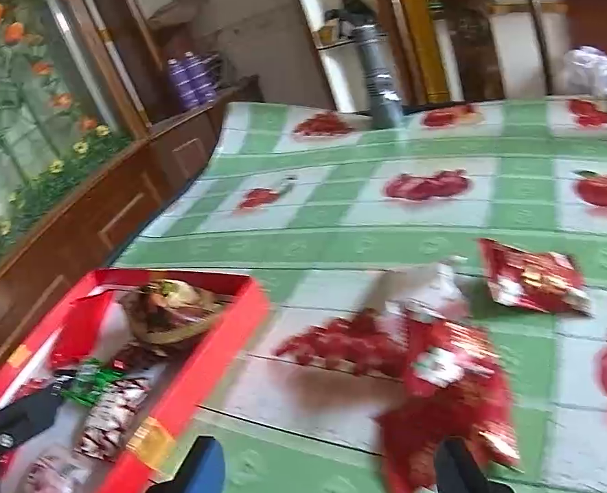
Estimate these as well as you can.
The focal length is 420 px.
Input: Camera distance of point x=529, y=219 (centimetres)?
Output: Point x=529, y=219 sits about 30.4 centimetres away.
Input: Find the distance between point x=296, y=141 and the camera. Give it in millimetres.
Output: The depth is 622 millimetres.
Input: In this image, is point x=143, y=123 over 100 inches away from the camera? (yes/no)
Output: no
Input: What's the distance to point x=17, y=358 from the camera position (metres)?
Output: 0.361 metres from the camera.
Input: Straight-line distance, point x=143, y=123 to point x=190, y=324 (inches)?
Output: I get 52.9 inches.
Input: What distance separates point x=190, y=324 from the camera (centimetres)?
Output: The depth is 26.1 centimetres.
